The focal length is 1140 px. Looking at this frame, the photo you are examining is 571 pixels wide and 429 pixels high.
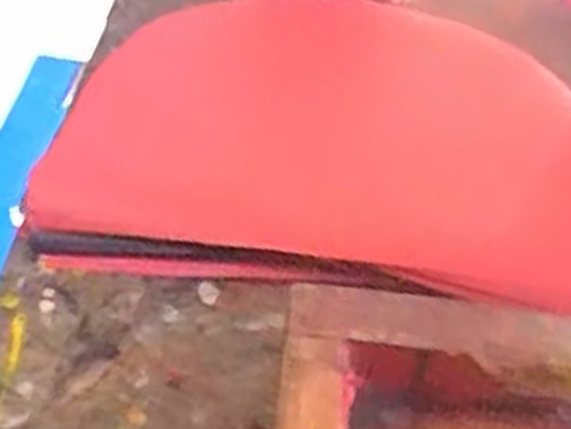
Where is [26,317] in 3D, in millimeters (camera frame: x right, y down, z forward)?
(-121, 48, 535)

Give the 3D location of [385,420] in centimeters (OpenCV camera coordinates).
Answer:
(4.3, 8.7, 50.2)

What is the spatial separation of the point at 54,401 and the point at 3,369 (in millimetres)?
28

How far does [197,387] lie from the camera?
513 millimetres

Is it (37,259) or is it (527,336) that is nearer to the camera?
(527,336)

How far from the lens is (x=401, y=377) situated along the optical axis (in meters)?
0.495

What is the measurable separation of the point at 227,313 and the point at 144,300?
4.1 centimetres

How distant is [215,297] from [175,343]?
0.104ft

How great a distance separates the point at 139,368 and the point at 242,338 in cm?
5.0

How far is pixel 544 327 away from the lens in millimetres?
498

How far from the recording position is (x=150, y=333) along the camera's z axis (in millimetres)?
534

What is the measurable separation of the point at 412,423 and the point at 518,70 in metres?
0.262

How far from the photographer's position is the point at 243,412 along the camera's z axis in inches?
19.93

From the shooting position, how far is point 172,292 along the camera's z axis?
1.809 feet

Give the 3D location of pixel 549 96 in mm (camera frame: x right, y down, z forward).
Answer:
(156, -70, 677)

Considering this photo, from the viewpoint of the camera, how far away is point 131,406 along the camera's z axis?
1.656 feet

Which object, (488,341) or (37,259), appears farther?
(37,259)

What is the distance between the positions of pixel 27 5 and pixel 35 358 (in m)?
1.396

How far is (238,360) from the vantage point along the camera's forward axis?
52.5 cm

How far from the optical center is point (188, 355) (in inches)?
20.68
